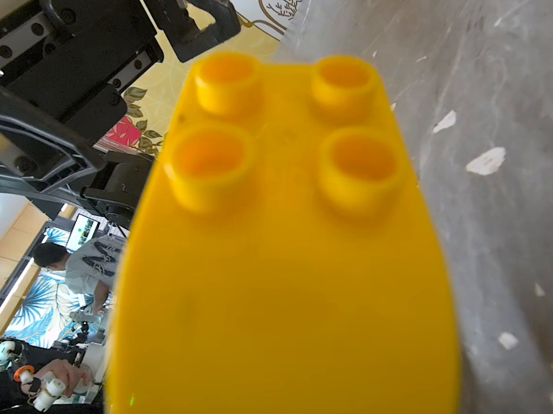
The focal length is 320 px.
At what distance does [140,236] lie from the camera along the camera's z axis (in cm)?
5.0

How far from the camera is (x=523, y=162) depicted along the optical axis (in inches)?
3.26

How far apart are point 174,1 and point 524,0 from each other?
6.63 inches

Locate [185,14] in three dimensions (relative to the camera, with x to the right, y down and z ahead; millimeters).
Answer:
(-55, -108, 187)

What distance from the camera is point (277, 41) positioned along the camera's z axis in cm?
56.0

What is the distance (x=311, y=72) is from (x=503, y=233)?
62 mm

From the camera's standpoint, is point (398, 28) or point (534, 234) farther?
point (398, 28)

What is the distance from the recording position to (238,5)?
1.750ft

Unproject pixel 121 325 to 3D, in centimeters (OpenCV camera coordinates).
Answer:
(-2.1, 1.5, 4.4)

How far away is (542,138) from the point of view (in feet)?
0.26

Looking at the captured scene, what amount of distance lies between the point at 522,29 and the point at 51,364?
90.2 cm

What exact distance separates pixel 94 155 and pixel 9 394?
0.83m

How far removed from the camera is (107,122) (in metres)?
0.19

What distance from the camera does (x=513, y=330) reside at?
7.4cm

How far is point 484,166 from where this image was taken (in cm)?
9.2

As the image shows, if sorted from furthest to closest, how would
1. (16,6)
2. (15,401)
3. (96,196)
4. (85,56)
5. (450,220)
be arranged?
1. (15,401)
2. (96,196)
3. (85,56)
4. (16,6)
5. (450,220)

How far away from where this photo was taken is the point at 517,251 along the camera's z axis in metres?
0.08

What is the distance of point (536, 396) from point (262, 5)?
586 millimetres

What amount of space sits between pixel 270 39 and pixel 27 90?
0.48m

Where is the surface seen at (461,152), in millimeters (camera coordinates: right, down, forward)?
(59, -16, 101)

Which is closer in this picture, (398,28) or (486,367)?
(486,367)

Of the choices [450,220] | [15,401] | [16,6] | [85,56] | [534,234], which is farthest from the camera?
[15,401]

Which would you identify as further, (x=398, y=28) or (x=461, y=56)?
(x=398, y=28)
